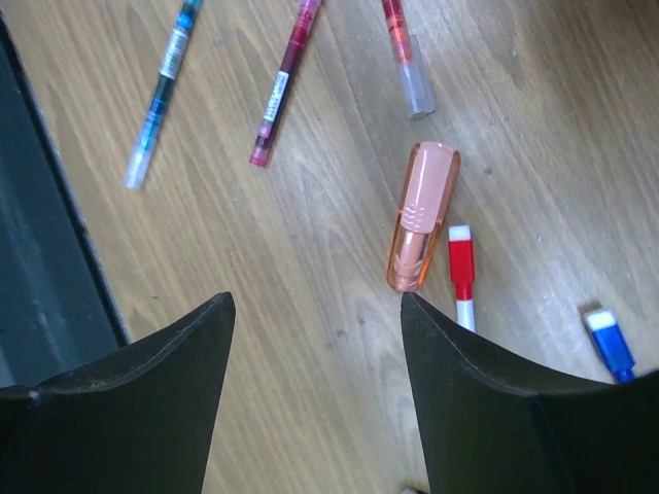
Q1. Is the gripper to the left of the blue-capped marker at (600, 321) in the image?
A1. Yes.

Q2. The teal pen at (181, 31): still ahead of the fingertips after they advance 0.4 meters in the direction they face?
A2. No.

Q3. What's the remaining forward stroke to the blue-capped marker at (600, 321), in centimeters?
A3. Around 2.0 centimeters to go.

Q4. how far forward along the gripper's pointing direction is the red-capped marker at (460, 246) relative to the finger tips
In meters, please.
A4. 0.060 meters in the pointing direction.

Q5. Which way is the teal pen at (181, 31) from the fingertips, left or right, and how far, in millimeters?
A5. It comes to 92 millimeters to the left.

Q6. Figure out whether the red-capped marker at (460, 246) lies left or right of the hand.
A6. It's right for the red-capped marker at (460, 246).

